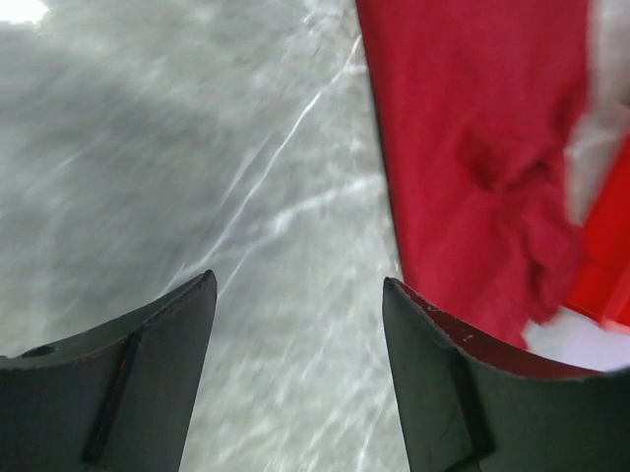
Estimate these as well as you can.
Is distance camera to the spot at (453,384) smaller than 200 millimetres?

Yes

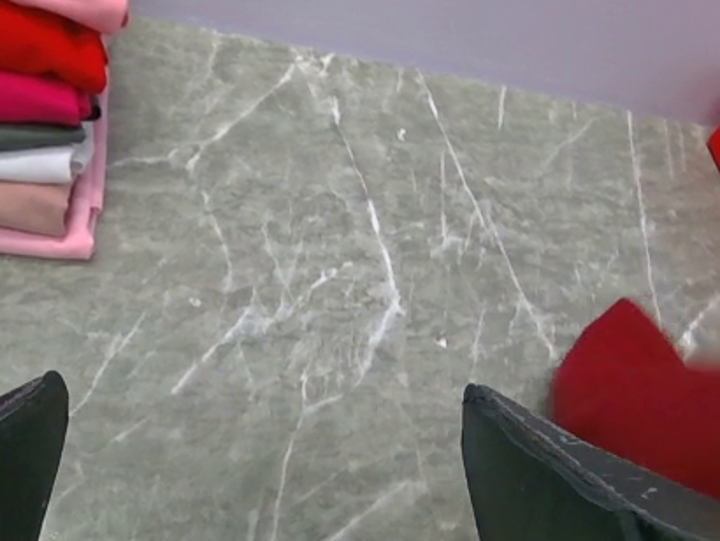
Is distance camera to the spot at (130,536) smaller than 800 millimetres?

Yes

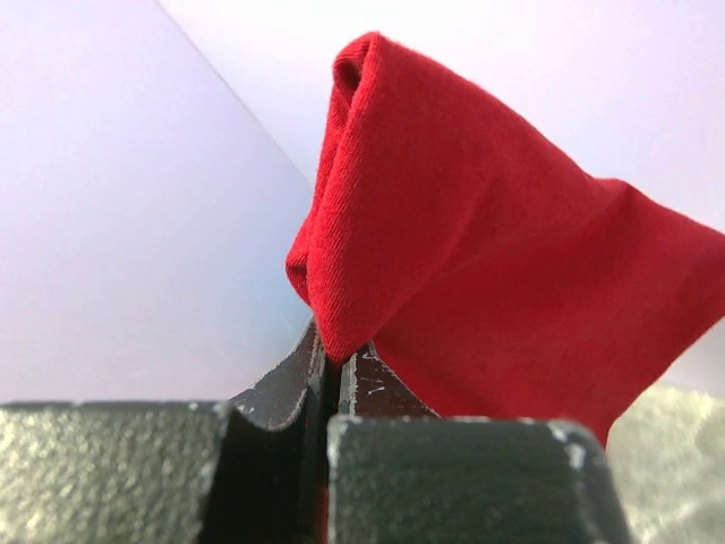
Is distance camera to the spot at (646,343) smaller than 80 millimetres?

No

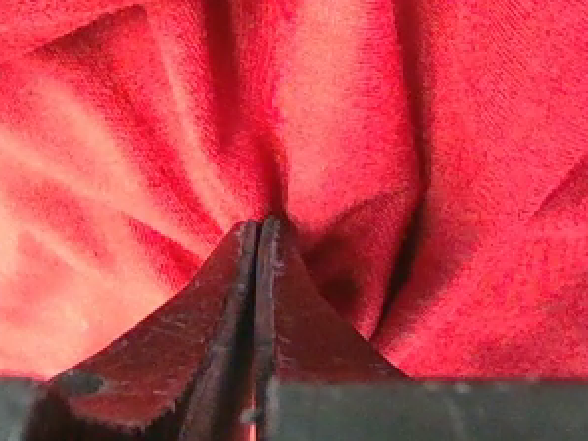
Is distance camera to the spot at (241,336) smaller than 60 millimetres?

No

